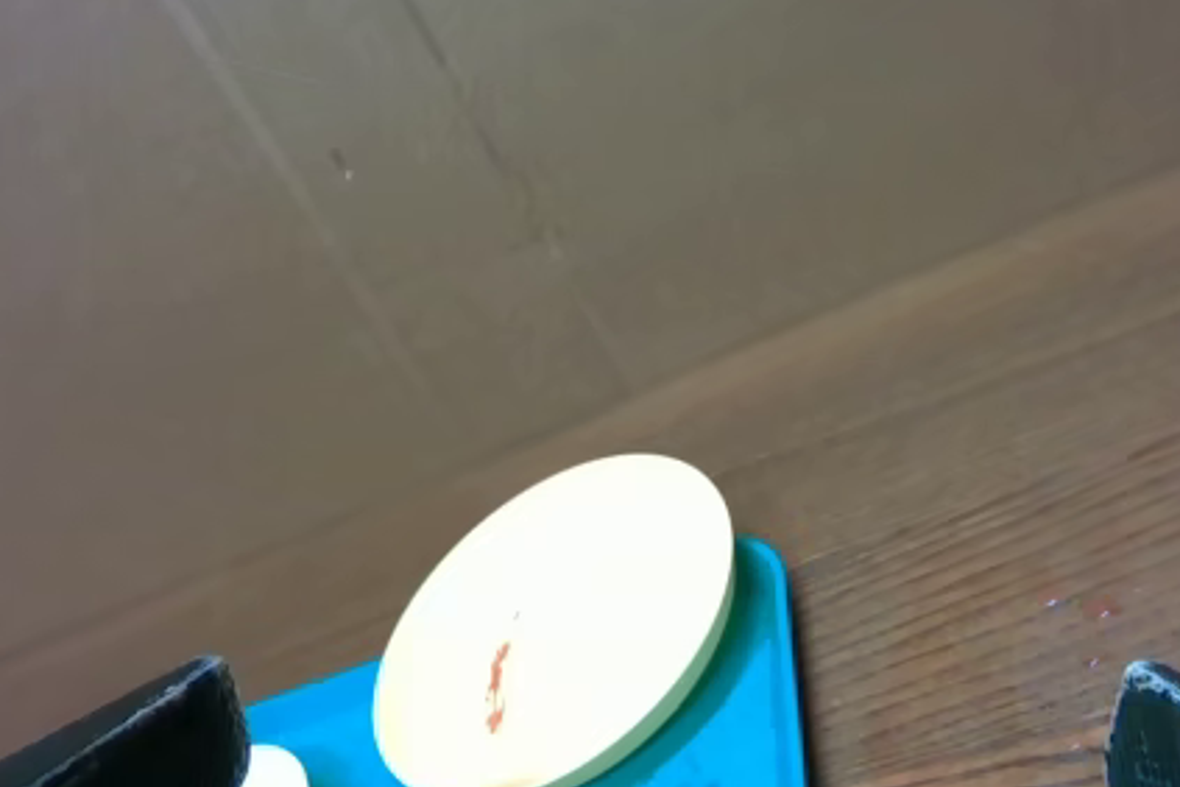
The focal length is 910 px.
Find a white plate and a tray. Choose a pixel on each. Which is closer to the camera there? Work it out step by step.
White plate: pixel (559, 629), depth ≈ 43.1 cm
Tray: pixel (709, 782), depth ≈ 32.3 cm
Comparison: 32.3 < 43.1
Closer: tray
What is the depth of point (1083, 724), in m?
0.28
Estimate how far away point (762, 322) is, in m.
0.63
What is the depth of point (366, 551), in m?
0.65
